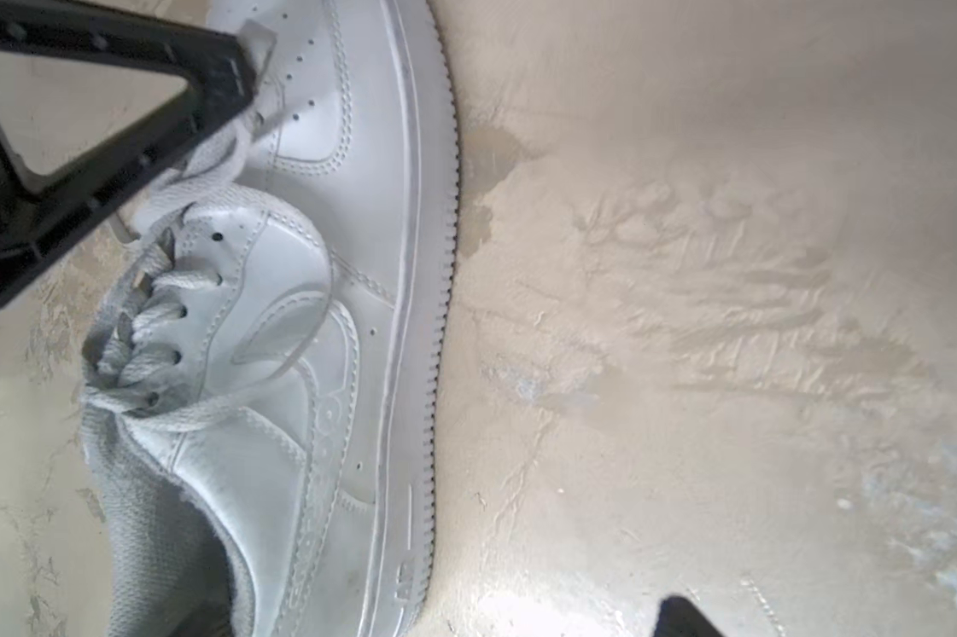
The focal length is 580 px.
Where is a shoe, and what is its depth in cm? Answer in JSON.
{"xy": [259, 354], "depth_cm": 17.6}
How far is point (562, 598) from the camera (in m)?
0.21
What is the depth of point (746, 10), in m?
0.17
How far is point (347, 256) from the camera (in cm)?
19.2
